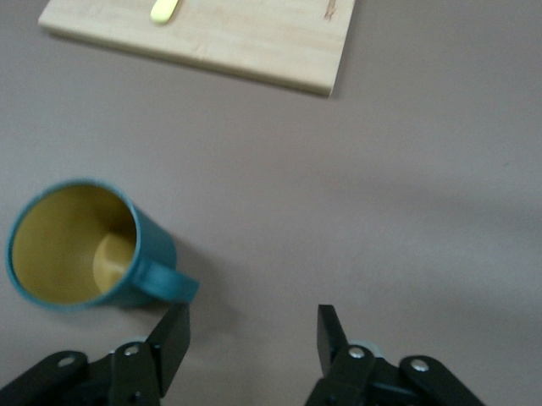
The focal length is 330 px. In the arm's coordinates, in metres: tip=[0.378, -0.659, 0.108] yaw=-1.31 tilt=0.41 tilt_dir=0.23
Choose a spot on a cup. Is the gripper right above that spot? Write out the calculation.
Cup: pixel (80, 246)
Where the gripper would land: (260, 325)
Error right in the image ≈ -0.145 m
Error up in the image ≈ 0.063 m
Image right, in the arm's axes = (cos(yaw), sin(yaw)) = (cos(-1.31), sin(-1.31)) = (0.258, -0.966)
Image up, in the arm's axes = (-sin(yaw), cos(yaw)) = (0.966, 0.258)
Move = error right * image right + error up * image up = -0.145 * (0.258, -0.966) + 0.063 * (0.966, 0.258) = (0.023, 0.156) m
Target = tip + move = (0.378, -0.659) + (0.023, 0.156) = (0.401, -0.503) m
Distance to move = sqrt(0.023^2 + 0.156^2) = 0.158 m
Lined up (within 0.02 m)? 0.158 >= 0.02, so no
